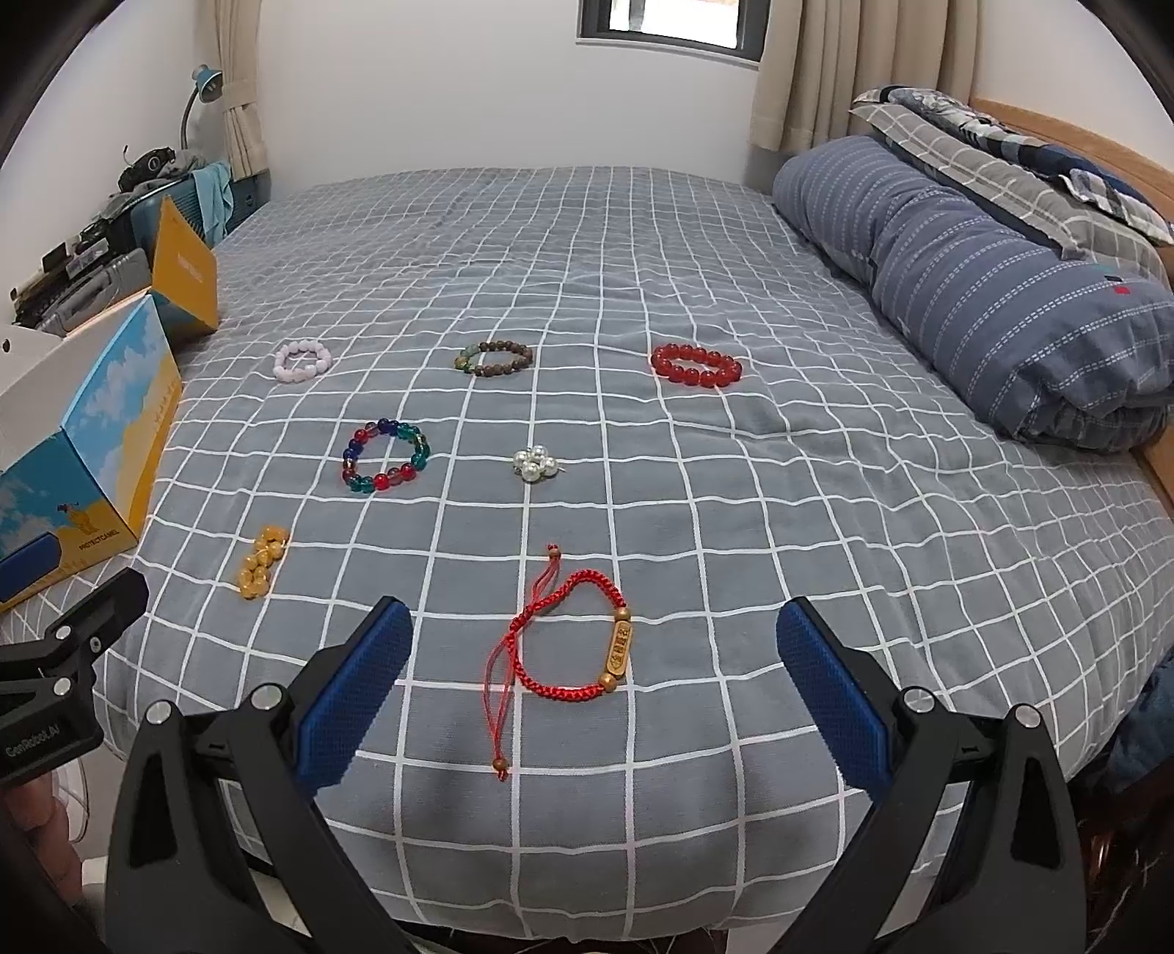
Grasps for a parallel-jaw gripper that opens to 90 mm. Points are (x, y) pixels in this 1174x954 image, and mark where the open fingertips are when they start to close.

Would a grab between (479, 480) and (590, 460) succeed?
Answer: Yes

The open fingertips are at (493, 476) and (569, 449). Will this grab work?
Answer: Yes

